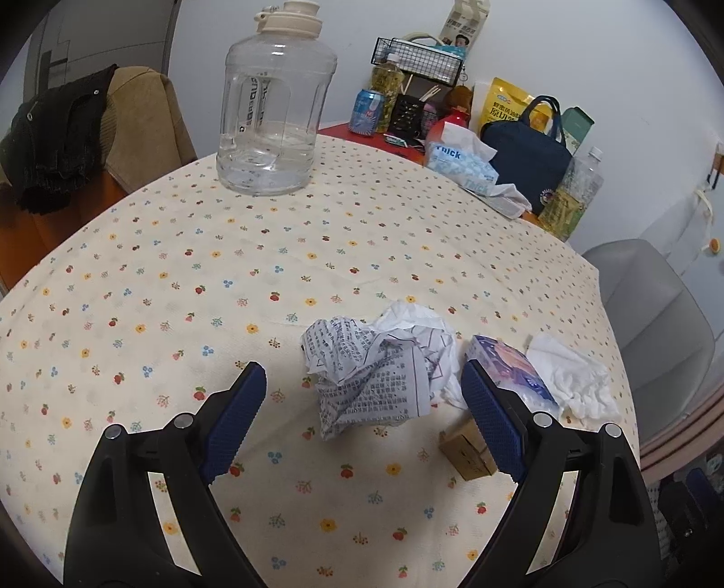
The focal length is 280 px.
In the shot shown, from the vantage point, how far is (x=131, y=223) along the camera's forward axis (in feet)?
0.65

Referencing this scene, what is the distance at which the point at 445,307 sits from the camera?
0.23m

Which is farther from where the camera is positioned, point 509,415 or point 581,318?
point 581,318

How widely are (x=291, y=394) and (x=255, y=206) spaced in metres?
0.20

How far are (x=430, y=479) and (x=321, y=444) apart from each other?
65 millimetres

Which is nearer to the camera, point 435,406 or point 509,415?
point 509,415

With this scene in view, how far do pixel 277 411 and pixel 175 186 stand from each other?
0.28m

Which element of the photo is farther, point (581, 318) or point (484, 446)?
point (581, 318)

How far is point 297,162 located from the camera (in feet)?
0.93

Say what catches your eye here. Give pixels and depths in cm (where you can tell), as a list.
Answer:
- crumpled printed paper (358, 343): 12.2 cm
- tissue box (457, 168): 45.5 cm
- crumpled white tissue (571, 380): 17.3 cm
- blue tissue pack (507, 365): 14.8 cm
- flowered tablecloth (181, 293): 16.8 cm
- big clear water jug (271, 113)

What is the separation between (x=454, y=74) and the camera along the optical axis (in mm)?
579

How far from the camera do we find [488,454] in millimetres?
118

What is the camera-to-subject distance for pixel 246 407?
3.49 inches

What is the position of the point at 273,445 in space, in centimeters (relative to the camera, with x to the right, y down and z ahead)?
(-4.6, 8.0, 12.2)

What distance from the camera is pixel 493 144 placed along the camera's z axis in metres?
0.52

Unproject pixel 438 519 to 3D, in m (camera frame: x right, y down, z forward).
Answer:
(0.042, 0.126, 0.109)

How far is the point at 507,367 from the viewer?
0.14m

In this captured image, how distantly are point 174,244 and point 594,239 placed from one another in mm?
1232
